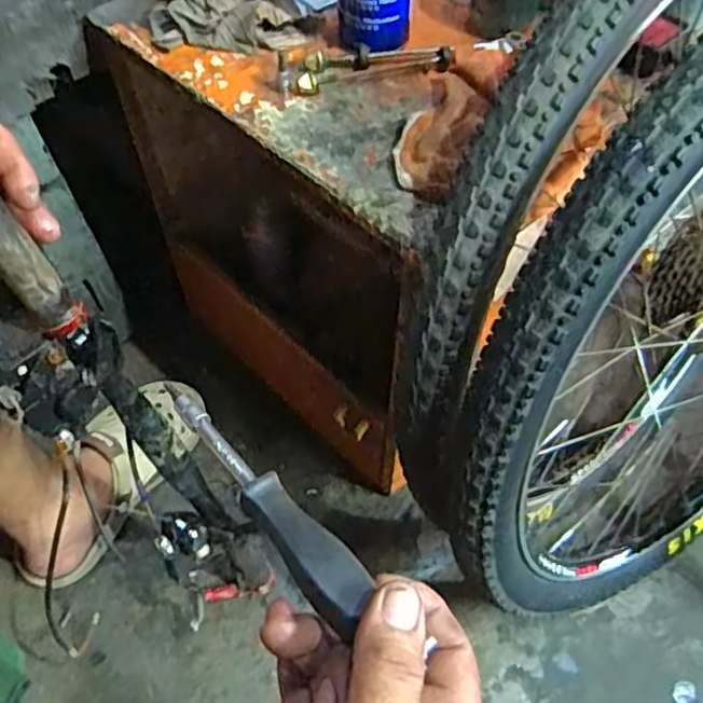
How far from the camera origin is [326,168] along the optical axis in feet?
1.781

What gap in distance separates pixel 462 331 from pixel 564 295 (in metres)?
0.084

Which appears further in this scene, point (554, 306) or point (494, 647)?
point (494, 647)

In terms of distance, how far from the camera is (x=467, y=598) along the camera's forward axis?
32.96 inches

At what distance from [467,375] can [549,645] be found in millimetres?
474

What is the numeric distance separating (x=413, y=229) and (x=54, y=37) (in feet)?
1.387

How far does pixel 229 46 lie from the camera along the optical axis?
2.081ft

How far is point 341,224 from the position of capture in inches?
36.15

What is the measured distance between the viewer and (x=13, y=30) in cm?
64.2

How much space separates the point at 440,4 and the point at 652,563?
2.143ft

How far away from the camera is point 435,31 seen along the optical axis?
65.4cm

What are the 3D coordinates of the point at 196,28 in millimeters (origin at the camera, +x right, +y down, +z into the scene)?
(-139, -291, 625)

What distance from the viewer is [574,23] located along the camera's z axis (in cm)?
42.7

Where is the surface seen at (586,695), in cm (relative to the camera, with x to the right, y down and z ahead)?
(26.3, 38.7, 78.0)

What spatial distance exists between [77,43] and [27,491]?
44.7 centimetres

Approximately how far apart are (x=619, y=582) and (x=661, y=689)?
131 mm

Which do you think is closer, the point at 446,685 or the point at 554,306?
the point at 446,685

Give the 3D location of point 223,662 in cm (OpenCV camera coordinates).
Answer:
(-14.7, 35.7, 79.6)

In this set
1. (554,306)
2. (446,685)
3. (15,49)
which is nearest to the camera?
(446,685)

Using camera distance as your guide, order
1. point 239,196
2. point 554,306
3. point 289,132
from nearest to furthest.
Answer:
1. point 554,306
2. point 289,132
3. point 239,196

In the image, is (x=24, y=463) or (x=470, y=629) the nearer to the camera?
(x=24, y=463)

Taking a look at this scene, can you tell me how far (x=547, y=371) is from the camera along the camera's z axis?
1.397 feet

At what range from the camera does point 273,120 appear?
578 mm
